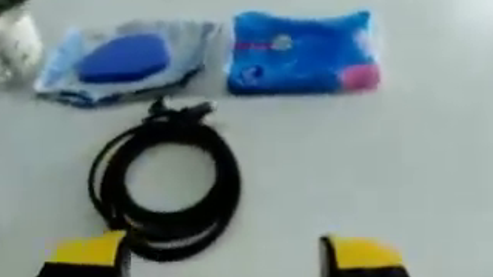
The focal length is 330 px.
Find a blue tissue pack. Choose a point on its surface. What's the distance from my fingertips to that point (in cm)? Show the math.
Where the fingertips would meet: at (246, 227), depth ≈ 12.8 cm
Blue tissue pack: at (282, 54), depth ≈ 28.4 cm
Forward = object depth − fingertip depth = 28.4 − 12.8 = 15.6 cm
Right of the fingertips ≈ 4.4 cm
Down from the fingertips ≈ -9.1 cm
Distance = √(forward² + right² + down²) = √(15.6² + 4.4² + (-9.1)²) = 18.6 cm
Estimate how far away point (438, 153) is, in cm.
19.2
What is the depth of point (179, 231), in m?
0.185
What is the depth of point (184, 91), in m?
0.298
